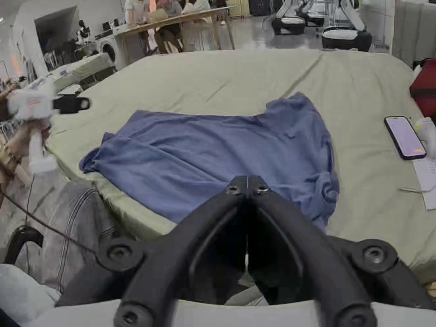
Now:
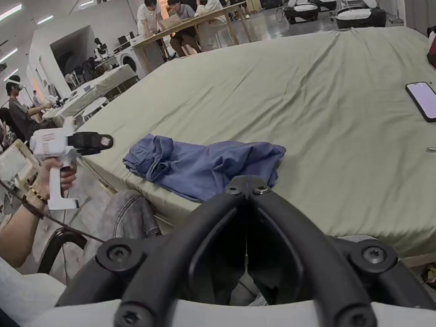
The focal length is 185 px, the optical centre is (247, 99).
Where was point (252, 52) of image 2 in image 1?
[234, 59]
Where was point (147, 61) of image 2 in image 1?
[127, 53]
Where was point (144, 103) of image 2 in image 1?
[117, 99]
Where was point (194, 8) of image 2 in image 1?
[182, 5]
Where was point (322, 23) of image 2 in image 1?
[307, 37]
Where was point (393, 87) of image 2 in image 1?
[371, 119]
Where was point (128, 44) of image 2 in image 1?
[111, 32]
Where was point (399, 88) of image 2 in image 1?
[378, 121]
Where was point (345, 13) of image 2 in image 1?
[332, 31]
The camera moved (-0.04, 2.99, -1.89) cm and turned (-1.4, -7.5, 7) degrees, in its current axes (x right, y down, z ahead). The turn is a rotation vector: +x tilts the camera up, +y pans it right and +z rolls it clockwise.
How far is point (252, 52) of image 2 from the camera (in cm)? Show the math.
In image 1: (234, 59)
Lens distortion: small
Corrected for the turn = (234, 59) rotated by (1.4, 7.5, -7) degrees = (253, 55)
Disparity in y = 55 - 52 = 3 px, too small to triangulate
Depth ≈ 107.3 cm
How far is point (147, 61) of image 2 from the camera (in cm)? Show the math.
In image 1: (127, 53)
Lens distortion: too large to triangulate
Depth ≈ 278.6 cm
